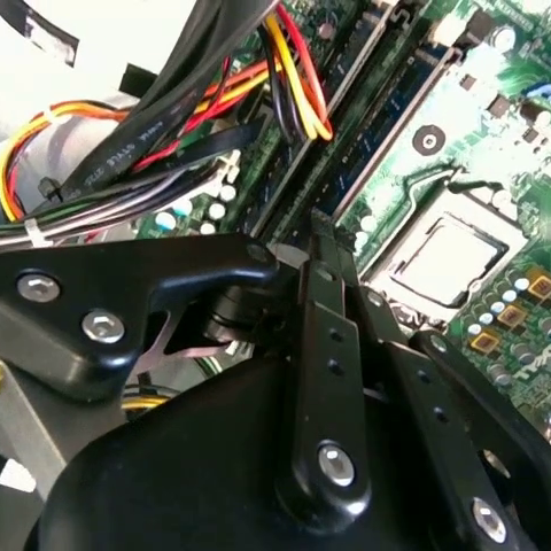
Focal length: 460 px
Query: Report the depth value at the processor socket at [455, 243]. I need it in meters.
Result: 0.184m
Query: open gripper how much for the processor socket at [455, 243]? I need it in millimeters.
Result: 54mm
